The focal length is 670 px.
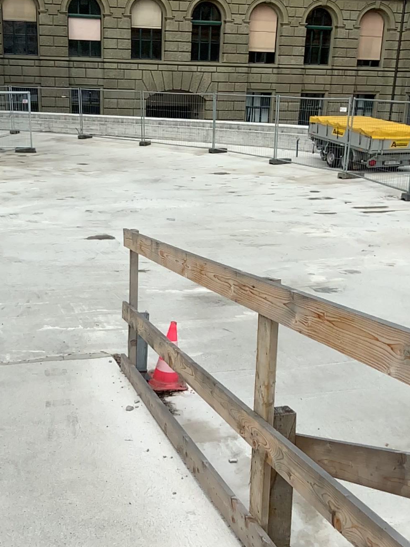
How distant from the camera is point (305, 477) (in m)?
2.04

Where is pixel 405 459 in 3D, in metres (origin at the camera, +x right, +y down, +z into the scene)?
(0.56, 0.52, 1.86)

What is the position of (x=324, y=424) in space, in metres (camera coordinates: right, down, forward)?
(0.80, 1.01, 4.47)

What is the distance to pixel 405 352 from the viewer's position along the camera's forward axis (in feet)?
5.12

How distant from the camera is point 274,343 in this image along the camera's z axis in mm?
2337

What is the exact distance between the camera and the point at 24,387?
14.4 feet

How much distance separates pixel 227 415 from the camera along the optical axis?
259 cm

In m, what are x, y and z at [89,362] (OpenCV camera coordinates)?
(-0.86, 0.66, 4.92)

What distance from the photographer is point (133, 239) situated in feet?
13.1

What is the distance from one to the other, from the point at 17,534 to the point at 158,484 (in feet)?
2.36

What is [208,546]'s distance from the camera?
2.59m

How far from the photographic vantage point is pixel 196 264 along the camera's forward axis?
303 centimetres

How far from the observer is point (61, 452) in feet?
11.2
